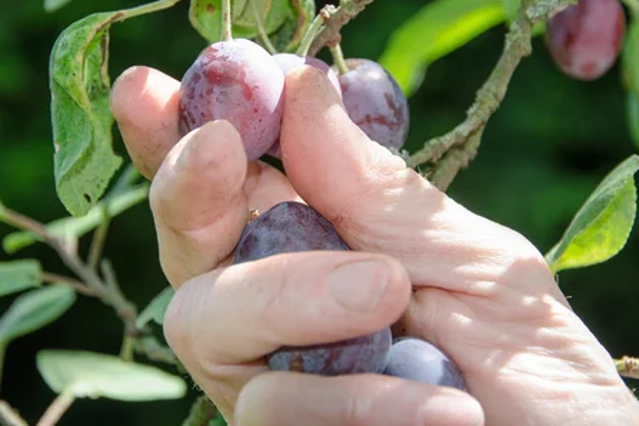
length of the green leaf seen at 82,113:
4.8 centimetres
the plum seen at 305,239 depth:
33.2 centimetres
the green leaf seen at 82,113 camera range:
35.5 centimetres
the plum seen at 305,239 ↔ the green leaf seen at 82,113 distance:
6.6 centimetres
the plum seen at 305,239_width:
3.1 centimetres
